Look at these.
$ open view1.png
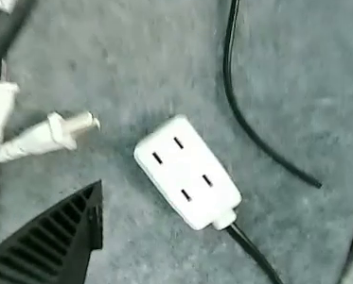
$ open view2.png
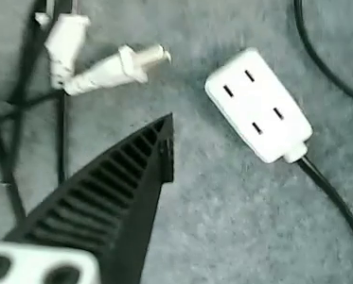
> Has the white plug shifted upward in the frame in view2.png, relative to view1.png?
yes
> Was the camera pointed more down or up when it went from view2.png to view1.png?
up
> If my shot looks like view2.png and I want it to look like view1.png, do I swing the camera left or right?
right
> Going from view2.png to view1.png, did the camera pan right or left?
right
